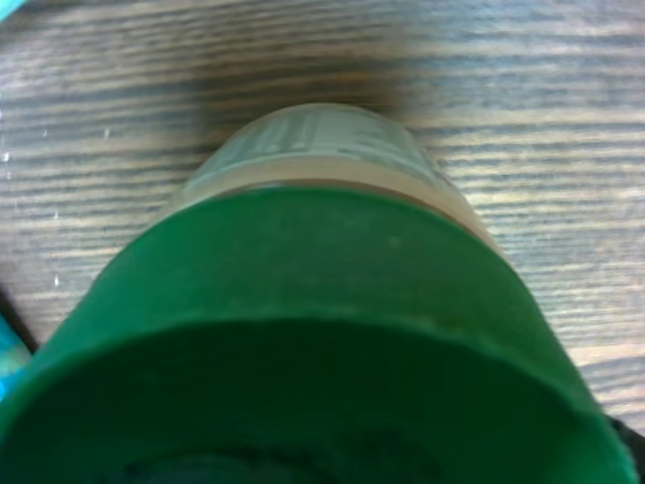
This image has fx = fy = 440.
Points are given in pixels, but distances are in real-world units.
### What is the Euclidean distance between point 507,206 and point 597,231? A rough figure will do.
About 3 cm.

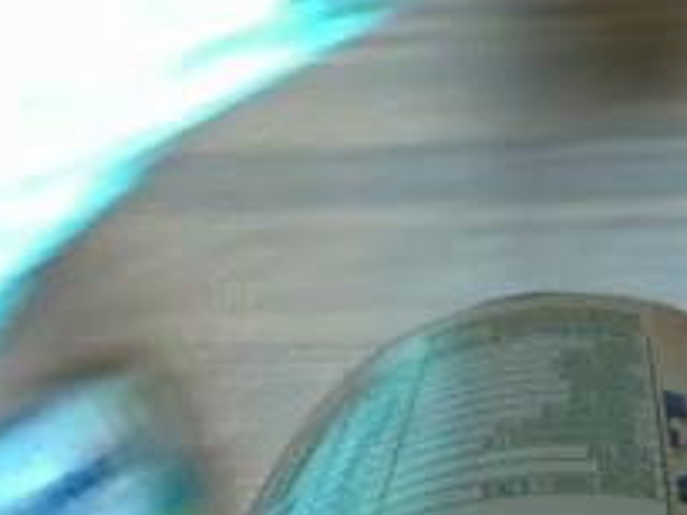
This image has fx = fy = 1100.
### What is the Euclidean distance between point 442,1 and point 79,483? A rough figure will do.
About 10 cm.

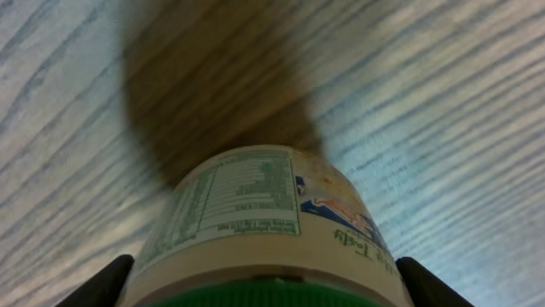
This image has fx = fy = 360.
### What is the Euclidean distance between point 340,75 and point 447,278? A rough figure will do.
About 11 cm.

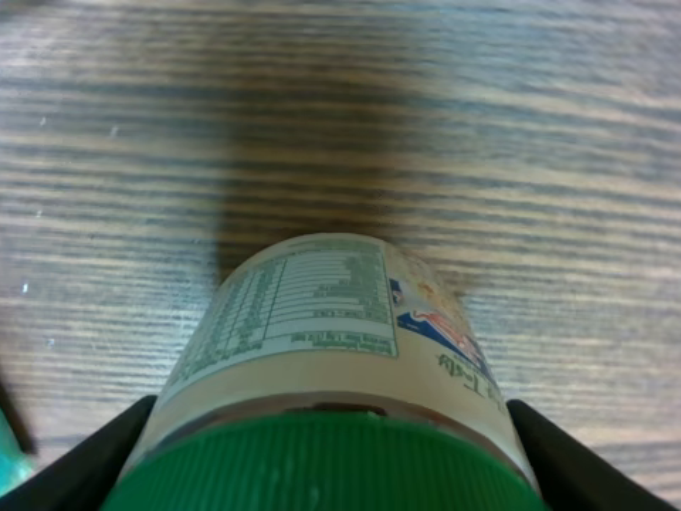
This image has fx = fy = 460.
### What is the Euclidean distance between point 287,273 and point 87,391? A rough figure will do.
About 8 cm.

